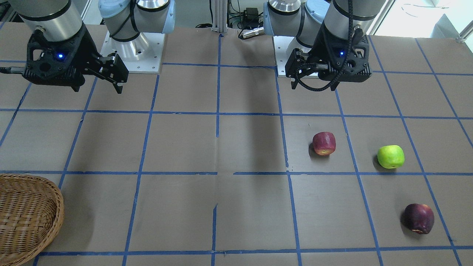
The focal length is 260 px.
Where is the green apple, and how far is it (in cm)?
(389, 156), 84.0 cm
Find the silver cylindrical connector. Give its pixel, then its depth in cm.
(255, 31), 117.5 cm
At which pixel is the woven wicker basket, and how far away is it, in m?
(32, 208), 0.752 m
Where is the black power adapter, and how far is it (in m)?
(250, 20), 2.224 m
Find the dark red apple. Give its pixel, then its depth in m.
(419, 218), 0.746 m
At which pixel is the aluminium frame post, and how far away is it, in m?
(219, 22), 1.149 m
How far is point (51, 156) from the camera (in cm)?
86.1
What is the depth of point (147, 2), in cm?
86.5
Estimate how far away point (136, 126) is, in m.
0.931
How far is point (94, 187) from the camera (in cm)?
80.6
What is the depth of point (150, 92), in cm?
100.8
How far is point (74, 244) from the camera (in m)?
0.722
